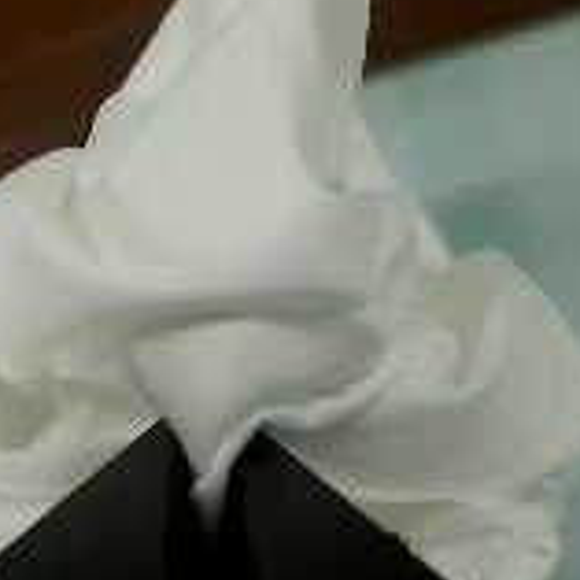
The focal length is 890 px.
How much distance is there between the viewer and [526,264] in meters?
0.38

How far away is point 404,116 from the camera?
1.324ft

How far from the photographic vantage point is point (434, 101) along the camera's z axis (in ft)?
1.32

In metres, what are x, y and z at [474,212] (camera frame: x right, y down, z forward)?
(0.078, -0.033, 0.385)

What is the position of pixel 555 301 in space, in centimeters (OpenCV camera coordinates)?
(10.8, 0.5, 37.0)

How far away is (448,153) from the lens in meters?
0.39

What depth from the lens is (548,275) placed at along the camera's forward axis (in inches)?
14.70

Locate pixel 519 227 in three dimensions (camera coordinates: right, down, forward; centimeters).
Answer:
(9.5, -2.6, 38.0)

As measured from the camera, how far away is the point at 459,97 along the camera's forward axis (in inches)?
15.77

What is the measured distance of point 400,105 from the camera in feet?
1.33

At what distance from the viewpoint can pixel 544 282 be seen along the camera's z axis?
37.3 centimetres

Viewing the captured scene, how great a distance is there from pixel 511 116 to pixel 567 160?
31mm

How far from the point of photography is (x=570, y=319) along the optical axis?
0.37 meters
